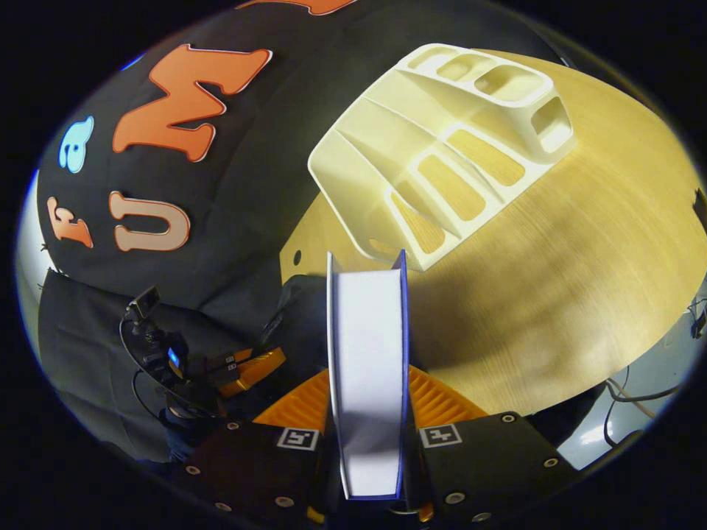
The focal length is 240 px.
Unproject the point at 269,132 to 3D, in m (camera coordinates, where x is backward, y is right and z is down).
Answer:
(-0.442, -0.198, -0.351)

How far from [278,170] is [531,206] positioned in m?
0.573

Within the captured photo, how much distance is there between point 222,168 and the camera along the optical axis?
480 millimetres

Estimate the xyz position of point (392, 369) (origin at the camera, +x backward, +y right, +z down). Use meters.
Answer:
(-0.105, 0.019, 0.058)

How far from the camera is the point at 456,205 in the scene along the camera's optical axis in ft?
1.085

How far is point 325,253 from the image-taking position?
23.91 inches

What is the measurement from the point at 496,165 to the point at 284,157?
48.4 cm

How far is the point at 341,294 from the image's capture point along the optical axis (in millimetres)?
118

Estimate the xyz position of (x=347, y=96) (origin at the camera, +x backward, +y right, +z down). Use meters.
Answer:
(-0.418, -0.018, -0.446)

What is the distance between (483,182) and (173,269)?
979 millimetres

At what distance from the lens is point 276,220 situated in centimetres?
72.1

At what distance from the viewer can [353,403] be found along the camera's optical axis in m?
0.100

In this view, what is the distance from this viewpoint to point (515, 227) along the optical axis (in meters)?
0.257

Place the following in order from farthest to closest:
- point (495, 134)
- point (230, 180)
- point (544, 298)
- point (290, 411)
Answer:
point (230, 180) > point (495, 134) > point (544, 298) > point (290, 411)

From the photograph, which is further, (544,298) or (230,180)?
(230,180)

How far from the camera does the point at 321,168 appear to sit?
364 mm

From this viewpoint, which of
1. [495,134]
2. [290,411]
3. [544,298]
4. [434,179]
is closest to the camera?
[290,411]

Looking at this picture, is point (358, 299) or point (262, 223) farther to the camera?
point (262, 223)

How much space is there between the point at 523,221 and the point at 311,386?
1.035 ft

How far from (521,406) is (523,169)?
369mm

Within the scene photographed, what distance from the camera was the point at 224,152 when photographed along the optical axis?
1.445 ft

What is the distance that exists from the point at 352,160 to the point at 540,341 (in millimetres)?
420

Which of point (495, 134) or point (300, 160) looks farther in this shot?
point (300, 160)
